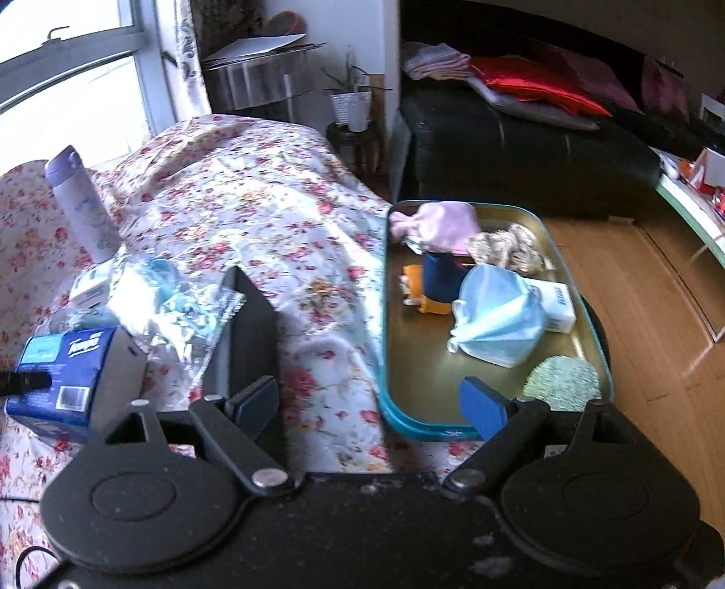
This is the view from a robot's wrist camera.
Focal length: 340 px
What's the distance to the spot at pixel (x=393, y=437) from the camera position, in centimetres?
26.0 centimetres
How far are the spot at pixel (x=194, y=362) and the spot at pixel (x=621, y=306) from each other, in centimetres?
101.8 centimetres
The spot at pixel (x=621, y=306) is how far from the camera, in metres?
0.777 metres
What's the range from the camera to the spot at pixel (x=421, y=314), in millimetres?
313 millimetres
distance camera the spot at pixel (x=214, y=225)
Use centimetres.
40.7 centimetres
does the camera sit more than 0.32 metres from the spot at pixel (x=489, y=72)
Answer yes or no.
Yes
